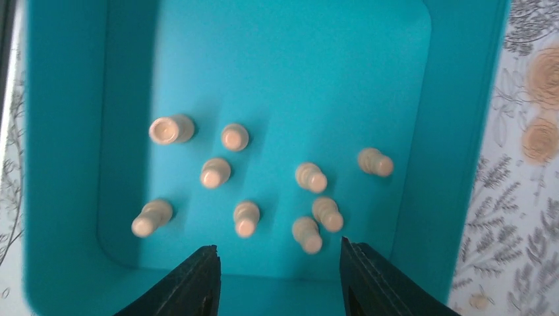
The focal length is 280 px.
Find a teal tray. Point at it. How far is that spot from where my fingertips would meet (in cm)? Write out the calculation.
Where the fingertips would meet: pixel (286, 261), depth: about 9.5 cm
Teal tray: pixel (342, 77), depth: about 16.7 cm
Forward = object depth - fingertip depth = 16.7 - 9.5 = 7.2 cm
Right of the fingertips: about 3.5 cm
Down from the fingertips: about -8.3 cm
Straight-line distance = sqrt(forward^2 + right^2 + down^2) = sqrt(7.2^2 + 3.5^2 + (-8.3)^2) = 11.5 cm
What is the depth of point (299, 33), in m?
0.162
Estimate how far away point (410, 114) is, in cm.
17.4
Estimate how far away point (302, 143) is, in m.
0.171
